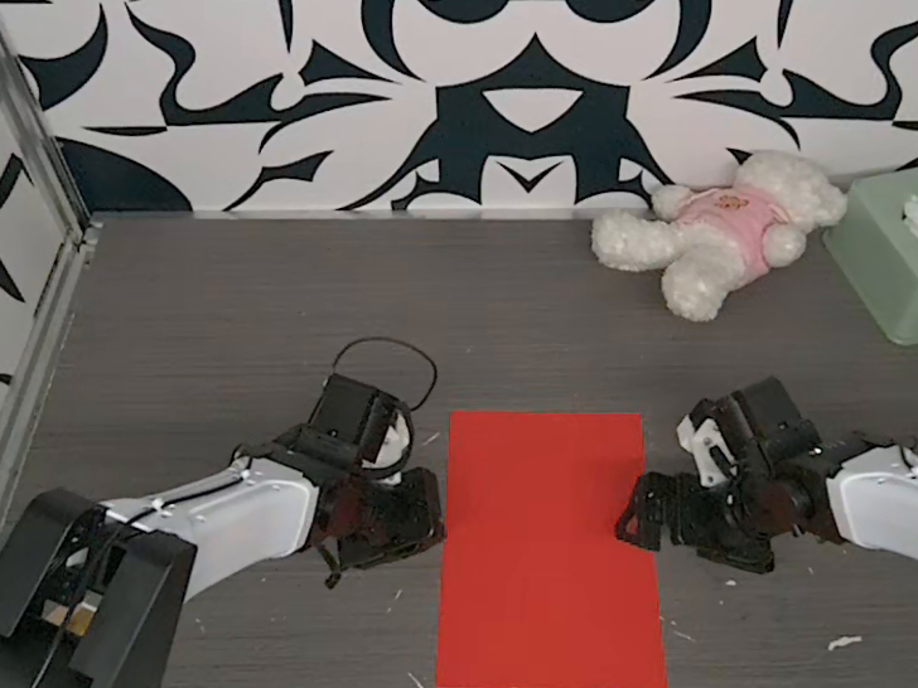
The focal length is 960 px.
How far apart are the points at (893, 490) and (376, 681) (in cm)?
48.9
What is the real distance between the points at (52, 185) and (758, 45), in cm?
85.9
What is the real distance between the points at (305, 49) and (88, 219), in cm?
39.8
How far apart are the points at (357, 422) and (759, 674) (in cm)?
43.6
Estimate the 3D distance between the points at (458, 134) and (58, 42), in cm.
45.8
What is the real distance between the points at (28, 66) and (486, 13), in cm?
52.4
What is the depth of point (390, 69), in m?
1.101
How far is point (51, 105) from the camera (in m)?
1.137
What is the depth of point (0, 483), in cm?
102.3
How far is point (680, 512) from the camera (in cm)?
82.6
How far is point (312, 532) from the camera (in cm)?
68.3
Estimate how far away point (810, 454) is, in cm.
70.6
